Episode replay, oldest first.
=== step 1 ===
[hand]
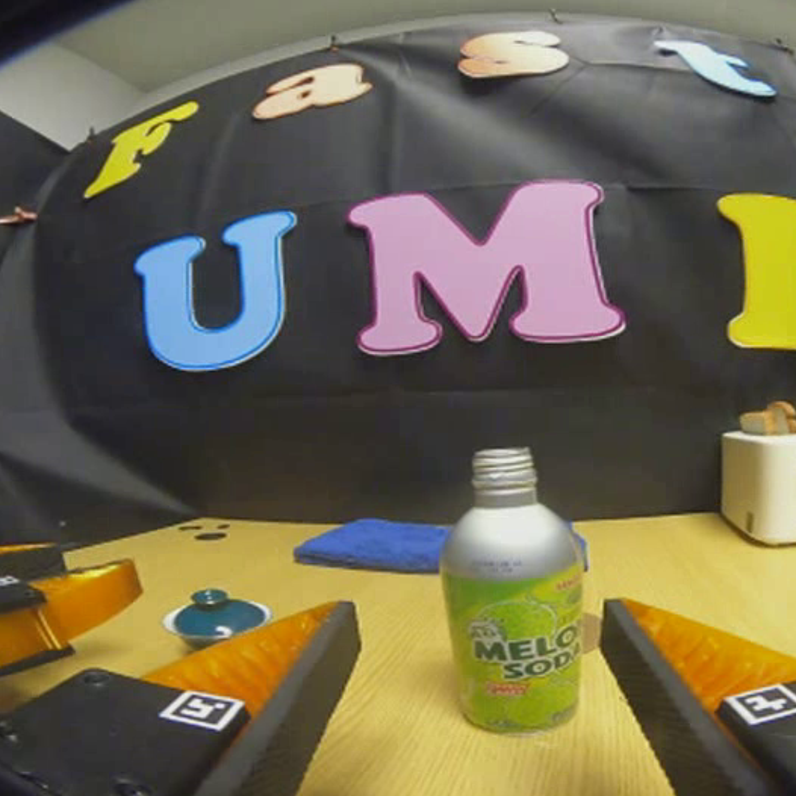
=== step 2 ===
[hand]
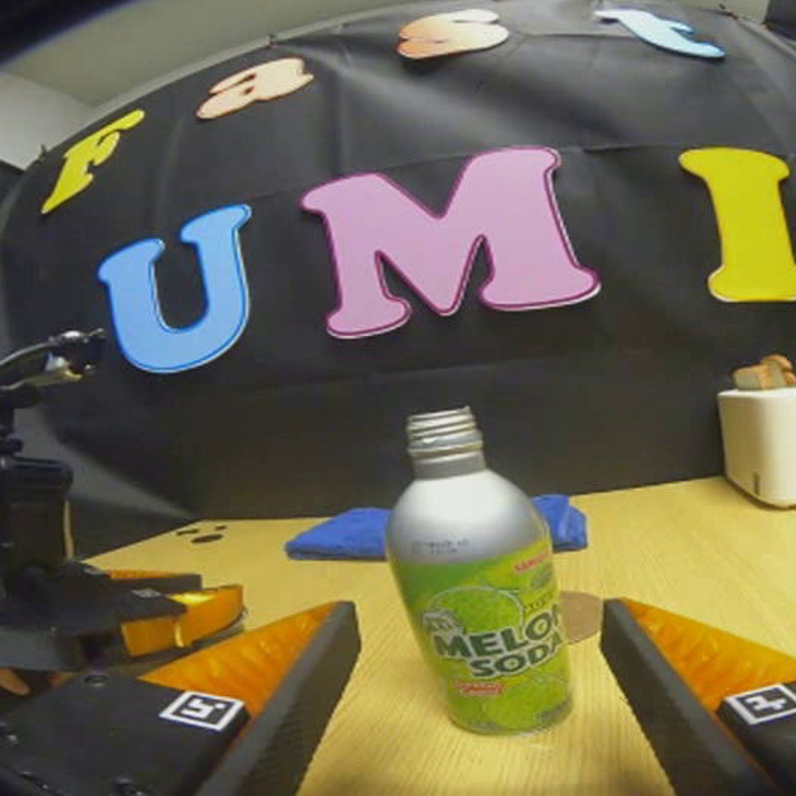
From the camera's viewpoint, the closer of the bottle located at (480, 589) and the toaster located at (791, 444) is the bottle.
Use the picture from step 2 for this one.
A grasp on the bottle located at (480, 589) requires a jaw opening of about 61 mm.
